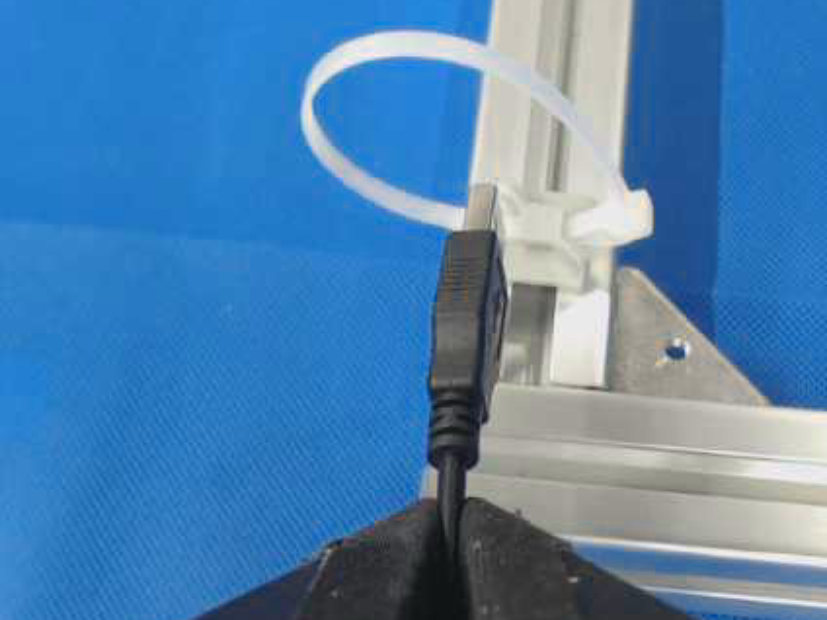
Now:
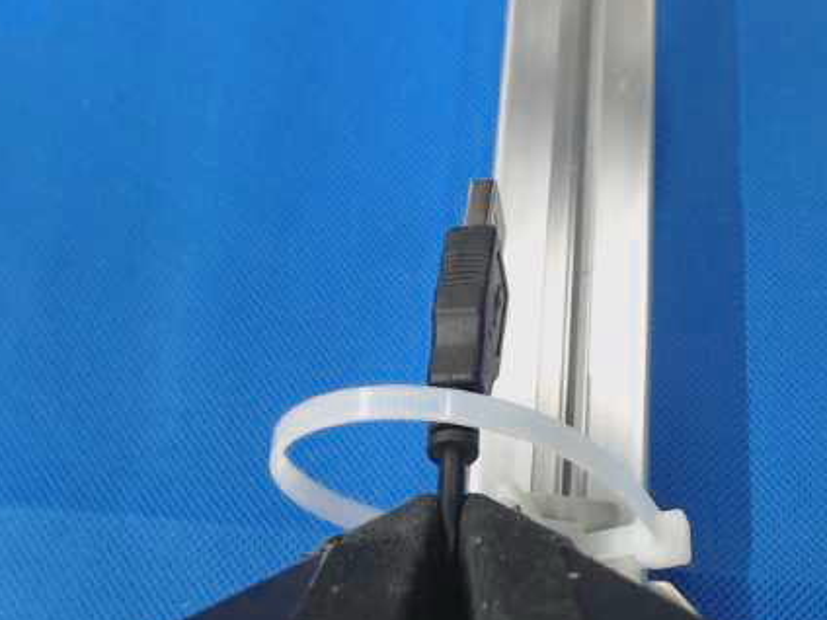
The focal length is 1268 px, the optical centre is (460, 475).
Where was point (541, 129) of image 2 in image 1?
out of view
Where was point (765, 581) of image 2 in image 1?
[727, 298]
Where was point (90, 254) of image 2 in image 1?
[151, 32]
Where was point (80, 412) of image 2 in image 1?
[141, 157]
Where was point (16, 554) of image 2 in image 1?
[86, 267]
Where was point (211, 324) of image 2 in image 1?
[255, 90]
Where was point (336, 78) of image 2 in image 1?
out of view
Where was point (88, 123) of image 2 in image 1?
out of view
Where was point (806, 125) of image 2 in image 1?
out of view
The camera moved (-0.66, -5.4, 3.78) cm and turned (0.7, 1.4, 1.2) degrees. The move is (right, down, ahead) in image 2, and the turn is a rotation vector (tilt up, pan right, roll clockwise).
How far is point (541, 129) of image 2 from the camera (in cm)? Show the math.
Match in image 1: out of view, so can't triangulate
Estimated depth ~ 23.8 cm
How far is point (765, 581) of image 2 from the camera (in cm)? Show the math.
Match in image 1: (727, 298)
Lens distortion: small
With the camera's turn undone = (727, 298) rotated by (-0.7, -1.4, -1.2) degrees = (691, 309)
Shift in y = 309 - 581 = -272 px
Pixels from centre = 309 - 475 = -166 px
Depth = (focal length * move down - pixels from centre * move ahead) / shift = (1268 * (-5.4) - (-166) * 3.78) / (-272) = (-6847.2 - (-627.48)) / (-272) = -6219.72 / (-272) = 22.9 cm
